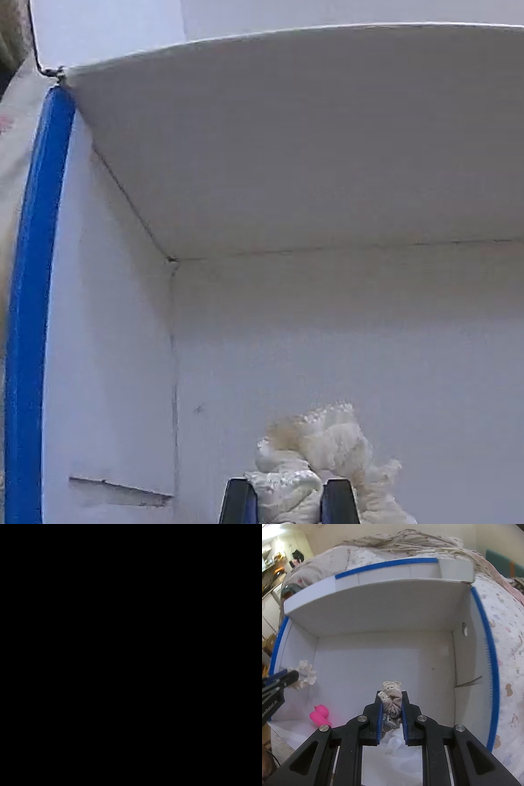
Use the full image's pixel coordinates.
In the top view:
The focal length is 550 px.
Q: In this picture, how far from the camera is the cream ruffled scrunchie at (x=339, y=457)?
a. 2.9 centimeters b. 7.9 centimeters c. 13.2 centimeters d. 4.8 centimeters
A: c
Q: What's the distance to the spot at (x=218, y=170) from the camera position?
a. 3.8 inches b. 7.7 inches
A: b
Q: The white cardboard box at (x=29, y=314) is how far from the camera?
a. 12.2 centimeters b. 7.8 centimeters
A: a
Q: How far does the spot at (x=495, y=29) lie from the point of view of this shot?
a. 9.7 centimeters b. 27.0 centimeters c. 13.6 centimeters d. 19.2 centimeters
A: c
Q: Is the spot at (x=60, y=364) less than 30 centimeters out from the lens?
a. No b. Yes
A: b
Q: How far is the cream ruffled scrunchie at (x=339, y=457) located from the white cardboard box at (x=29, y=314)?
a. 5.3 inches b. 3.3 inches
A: b
